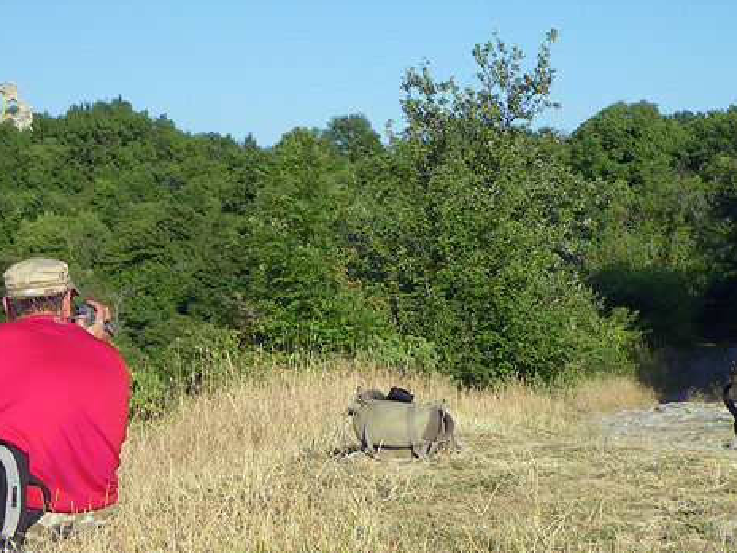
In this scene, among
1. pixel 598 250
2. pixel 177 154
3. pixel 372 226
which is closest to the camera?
pixel 372 226

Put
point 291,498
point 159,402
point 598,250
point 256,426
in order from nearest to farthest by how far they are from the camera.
point 291,498 → point 256,426 → point 159,402 → point 598,250

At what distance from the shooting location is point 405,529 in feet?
16.0

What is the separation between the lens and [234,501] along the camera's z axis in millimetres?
5327

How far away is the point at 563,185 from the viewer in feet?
98.6

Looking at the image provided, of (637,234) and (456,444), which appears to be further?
(637,234)

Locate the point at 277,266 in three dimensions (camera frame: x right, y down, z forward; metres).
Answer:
(-1.80, -0.19, 19.95)

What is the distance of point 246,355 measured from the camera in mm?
13329

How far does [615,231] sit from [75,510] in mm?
46563

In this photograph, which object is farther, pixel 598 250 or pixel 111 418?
pixel 598 250

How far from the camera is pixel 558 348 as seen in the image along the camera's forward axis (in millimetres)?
19239

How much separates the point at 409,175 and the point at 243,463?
20.4 meters

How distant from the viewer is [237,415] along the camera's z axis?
9.10 metres

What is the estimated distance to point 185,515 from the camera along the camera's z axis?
493 centimetres

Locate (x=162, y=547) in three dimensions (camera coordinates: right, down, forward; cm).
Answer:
(-88, 116, 426)

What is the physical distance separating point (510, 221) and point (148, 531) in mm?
16415

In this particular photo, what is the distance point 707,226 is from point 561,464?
39.7m

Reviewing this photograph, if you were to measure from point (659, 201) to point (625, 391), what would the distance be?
30.7 m

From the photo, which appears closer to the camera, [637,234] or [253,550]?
[253,550]

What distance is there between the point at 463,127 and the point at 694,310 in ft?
57.8

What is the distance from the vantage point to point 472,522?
516 cm

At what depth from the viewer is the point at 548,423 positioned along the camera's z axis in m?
10.2

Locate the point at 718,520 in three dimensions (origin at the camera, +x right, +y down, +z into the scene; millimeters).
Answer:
(1816, 1266, 4856)
